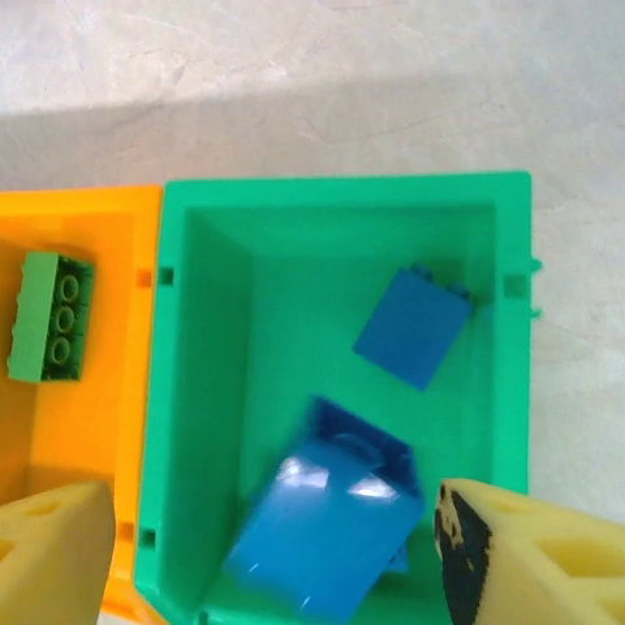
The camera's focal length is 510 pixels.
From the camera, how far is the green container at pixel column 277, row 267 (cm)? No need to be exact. ~25 centimeters
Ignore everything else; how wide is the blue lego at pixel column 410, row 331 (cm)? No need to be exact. ~3 centimeters
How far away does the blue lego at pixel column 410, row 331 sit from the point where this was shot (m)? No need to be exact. ~0.20 meters
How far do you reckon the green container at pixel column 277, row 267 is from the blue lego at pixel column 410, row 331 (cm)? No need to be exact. ~8 centimeters
